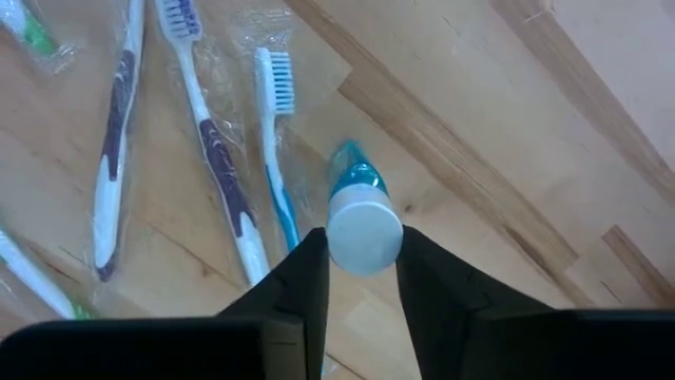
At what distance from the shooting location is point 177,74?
160 millimetres

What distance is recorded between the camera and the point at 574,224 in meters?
0.212

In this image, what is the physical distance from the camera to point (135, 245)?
183 millimetres

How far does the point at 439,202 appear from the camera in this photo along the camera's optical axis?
0.197 meters

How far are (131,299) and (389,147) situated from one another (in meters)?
0.167

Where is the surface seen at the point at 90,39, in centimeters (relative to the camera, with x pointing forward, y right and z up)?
(15.3, -11.1, 6.6)

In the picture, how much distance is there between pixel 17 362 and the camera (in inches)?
1.35

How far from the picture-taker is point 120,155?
0.167 meters

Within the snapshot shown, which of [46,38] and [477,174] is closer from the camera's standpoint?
[46,38]

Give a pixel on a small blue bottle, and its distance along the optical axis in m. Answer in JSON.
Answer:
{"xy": [359, 215], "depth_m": 0.097}

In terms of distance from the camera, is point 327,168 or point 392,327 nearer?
point 327,168

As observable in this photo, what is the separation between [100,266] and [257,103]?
0.122 metres

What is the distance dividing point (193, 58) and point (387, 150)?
0.345 feet

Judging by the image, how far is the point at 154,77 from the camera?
160 mm

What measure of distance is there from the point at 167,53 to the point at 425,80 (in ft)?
0.411

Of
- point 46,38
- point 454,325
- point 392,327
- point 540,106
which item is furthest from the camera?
point 392,327

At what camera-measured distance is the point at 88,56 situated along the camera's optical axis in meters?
0.155

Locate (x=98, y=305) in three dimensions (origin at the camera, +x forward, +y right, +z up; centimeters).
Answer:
(19.1, -13.3, -6.6)
